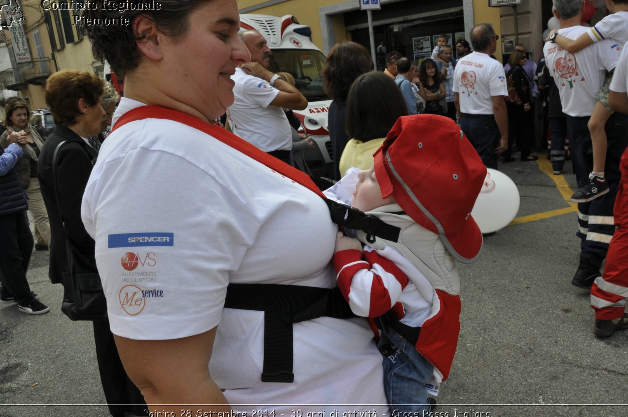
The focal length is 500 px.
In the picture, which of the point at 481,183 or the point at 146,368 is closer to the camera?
the point at 146,368

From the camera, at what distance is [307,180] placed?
1.24 meters

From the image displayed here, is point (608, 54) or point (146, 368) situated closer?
point (146, 368)

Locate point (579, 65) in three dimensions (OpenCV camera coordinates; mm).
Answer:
(2041, -1096, 3791)

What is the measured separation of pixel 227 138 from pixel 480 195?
10.5ft

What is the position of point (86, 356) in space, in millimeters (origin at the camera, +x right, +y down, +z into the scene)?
(-1779, 1154, 3907)

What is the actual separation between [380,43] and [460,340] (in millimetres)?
11135

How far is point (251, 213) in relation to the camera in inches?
37.8

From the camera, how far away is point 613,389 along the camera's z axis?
2669mm

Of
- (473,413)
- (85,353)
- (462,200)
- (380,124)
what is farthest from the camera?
(85,353)

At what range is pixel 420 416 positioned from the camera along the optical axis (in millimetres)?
1422

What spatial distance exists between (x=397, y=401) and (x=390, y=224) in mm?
485

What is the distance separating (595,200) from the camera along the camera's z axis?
11.5ft

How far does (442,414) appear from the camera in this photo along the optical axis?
8.70 ft

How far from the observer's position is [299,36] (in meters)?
9.18

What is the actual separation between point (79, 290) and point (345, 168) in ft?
5.80

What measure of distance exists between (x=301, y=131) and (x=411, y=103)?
7.35 feet

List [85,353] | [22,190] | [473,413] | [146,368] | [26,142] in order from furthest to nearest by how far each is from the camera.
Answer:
[26,142] → [22,190] → [85,353] → [473,413] → [146,368]

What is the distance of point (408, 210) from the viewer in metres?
1.32

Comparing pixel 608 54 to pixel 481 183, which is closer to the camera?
pixel 481 183

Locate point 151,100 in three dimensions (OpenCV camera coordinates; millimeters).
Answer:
(-341, -226, 1045)

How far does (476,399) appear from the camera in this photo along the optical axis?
9.08ft

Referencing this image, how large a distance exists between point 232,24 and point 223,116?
555 cm
